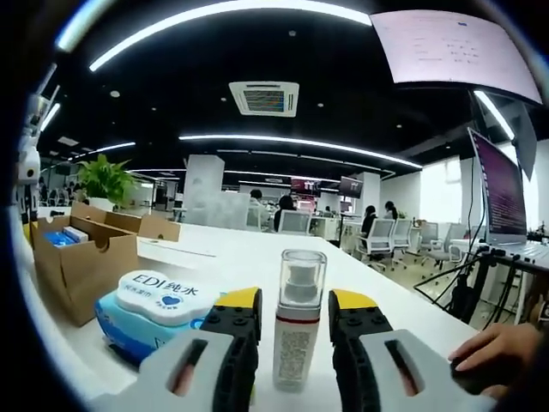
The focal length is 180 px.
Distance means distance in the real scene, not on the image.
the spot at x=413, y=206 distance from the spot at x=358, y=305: 5.39 metres
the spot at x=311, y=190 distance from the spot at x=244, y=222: 2.42 metres
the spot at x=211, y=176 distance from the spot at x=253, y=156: 1.47 metres
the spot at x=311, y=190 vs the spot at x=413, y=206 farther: the spot at x=413, y=206
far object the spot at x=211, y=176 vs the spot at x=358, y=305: the spot at x=211, y=176
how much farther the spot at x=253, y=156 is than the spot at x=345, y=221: 0.91 metres
